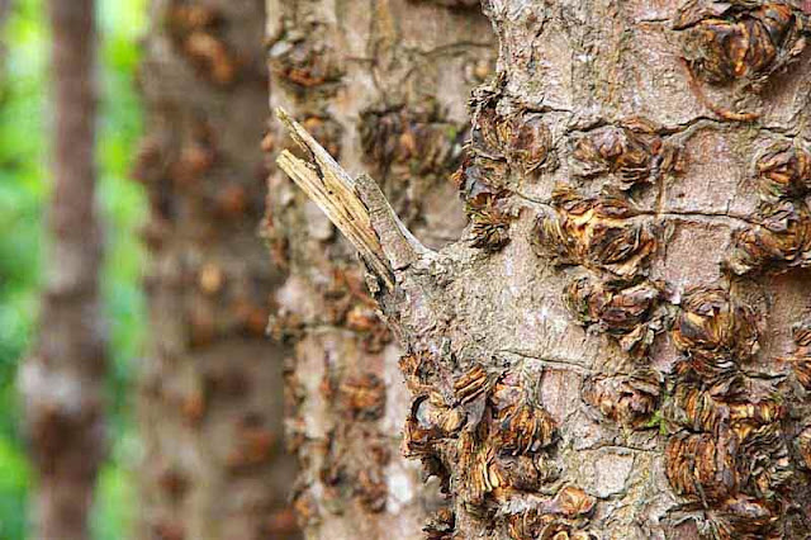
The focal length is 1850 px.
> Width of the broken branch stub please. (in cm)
2.9 cm
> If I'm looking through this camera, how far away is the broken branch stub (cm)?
91.4 cm
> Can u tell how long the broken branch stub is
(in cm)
10.0 cm
